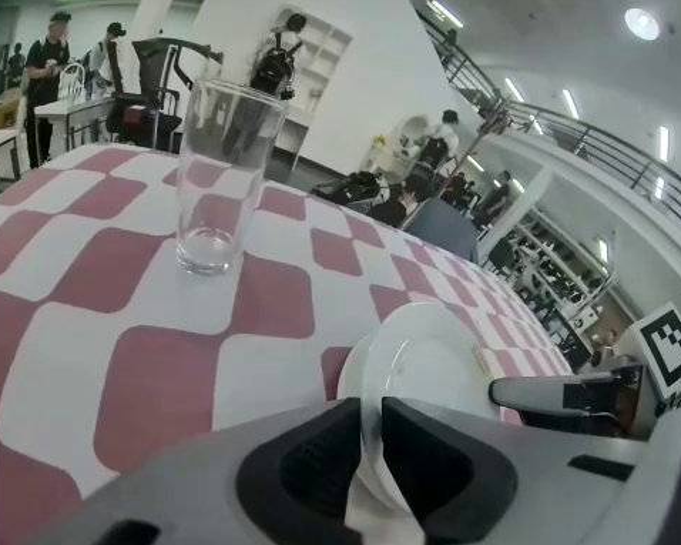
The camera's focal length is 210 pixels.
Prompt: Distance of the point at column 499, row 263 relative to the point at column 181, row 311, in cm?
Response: 352.7cm

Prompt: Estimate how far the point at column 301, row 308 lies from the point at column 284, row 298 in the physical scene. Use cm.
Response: 1.7cm

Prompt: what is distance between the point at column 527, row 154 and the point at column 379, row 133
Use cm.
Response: 306.8cm

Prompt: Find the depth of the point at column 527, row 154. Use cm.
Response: 310.6cm

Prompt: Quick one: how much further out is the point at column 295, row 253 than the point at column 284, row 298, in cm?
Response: 5.3cm

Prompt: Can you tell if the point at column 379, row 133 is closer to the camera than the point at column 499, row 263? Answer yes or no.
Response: no

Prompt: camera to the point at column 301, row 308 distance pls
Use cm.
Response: 18.1cm

